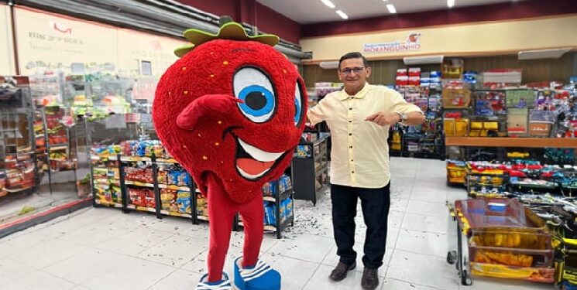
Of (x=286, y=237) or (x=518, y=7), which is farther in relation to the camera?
(x=518, y=7)

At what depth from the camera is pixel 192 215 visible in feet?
12.6

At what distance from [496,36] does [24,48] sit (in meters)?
8.20

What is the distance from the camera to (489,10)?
25.4 feet

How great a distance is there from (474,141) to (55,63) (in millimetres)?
5351

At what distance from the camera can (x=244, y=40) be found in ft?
6.34

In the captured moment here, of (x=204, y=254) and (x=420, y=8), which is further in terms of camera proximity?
(x=420, y=8)

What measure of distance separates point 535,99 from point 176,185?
4.81 meters

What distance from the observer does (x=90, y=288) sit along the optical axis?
101 inches

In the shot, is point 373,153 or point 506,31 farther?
point 506,31

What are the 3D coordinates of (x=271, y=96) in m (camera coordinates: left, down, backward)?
(0.08, -0.24, -1.78)

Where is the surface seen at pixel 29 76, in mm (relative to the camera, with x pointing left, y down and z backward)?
(2749, -730, -3811)

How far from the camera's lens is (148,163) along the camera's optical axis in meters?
4.15

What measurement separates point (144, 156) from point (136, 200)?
1.79 ft

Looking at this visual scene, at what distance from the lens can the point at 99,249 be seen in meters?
3.23

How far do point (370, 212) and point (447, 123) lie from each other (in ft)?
11.2

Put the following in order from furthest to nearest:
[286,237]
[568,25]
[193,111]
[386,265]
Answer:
[568,25], [286,237], [386,265], [193,111]

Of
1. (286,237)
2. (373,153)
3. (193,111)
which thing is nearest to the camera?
(193,111)

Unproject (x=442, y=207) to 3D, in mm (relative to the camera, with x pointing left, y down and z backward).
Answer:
(-1843, 750, -4301)

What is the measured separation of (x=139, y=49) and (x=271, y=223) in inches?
123

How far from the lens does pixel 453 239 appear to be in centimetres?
309

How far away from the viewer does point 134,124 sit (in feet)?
16.8

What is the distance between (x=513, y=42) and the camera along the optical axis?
751cm
